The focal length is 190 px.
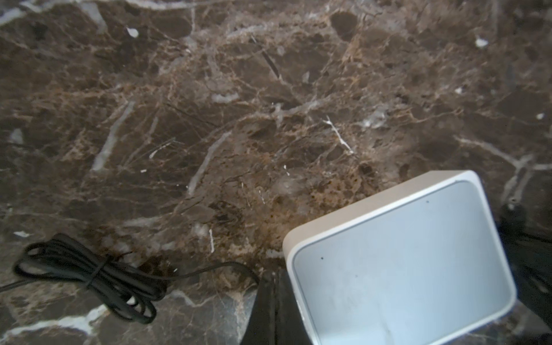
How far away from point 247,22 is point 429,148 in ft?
0.423

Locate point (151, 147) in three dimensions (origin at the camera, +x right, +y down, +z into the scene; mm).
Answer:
(-69, -13, 110)

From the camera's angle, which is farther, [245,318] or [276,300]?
[245,318]

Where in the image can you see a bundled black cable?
(89, 274)

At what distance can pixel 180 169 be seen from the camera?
0.362 ft

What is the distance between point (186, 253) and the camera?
110 millimetres

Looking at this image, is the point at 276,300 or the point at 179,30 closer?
the point at 276,300

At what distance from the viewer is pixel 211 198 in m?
0.111

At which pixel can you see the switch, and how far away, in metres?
(403, 260), 0.096 metres

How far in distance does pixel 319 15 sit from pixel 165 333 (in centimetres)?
19.4

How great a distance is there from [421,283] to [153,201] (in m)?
0.147

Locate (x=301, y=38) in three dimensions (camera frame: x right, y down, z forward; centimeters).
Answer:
(1.7, -7.3, 11.3)

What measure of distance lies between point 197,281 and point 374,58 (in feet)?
0.526

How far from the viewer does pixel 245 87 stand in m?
0.112

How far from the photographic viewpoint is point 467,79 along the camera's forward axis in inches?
4.64

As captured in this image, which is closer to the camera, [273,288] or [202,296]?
[273,288]

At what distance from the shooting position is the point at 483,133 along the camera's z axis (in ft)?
0.389

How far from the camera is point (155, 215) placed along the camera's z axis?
0.360 ft

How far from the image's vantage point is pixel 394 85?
11.6cm
